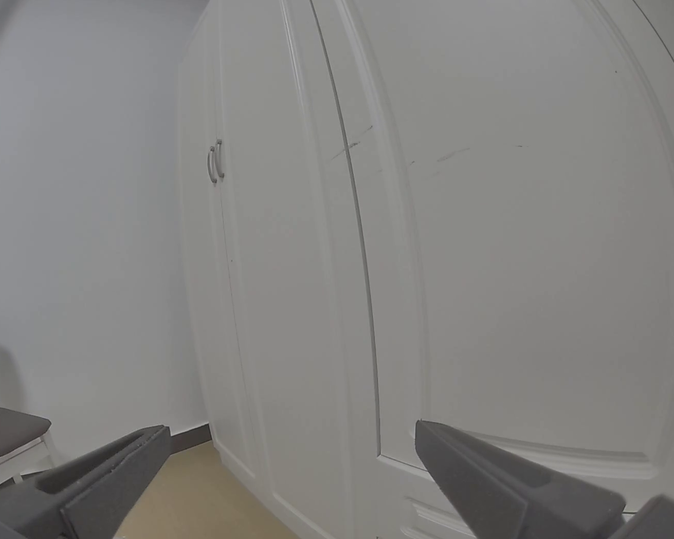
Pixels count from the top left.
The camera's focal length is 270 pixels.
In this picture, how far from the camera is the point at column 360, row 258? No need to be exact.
The range from the camera to the point at column 360, row 258 is 36 centimetres.
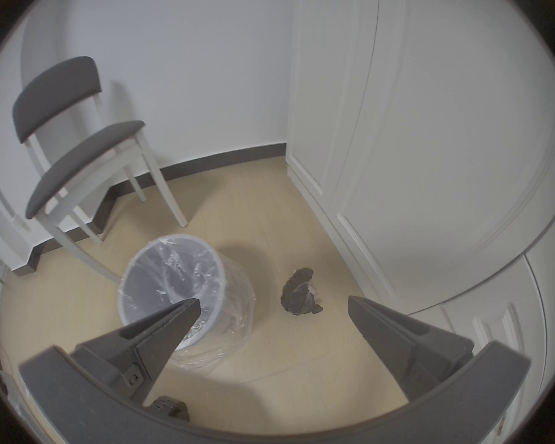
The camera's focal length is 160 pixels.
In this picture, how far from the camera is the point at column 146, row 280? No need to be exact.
The range from the camera to the point at column 146, row 280 is 27 centimetres.
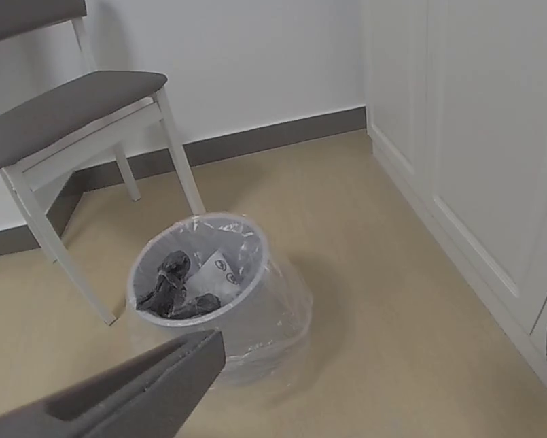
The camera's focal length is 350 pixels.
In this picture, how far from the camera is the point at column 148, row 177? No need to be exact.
The range from the camera to the point at column 148, row 177 is 132 centimetres.
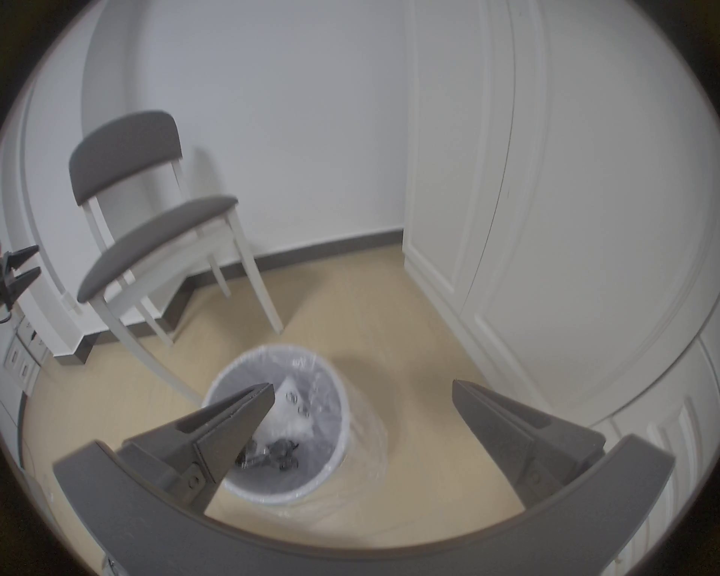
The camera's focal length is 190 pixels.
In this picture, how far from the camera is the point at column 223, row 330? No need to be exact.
The range from the camera to the point at column 223, row 330 is 64 centimetres.
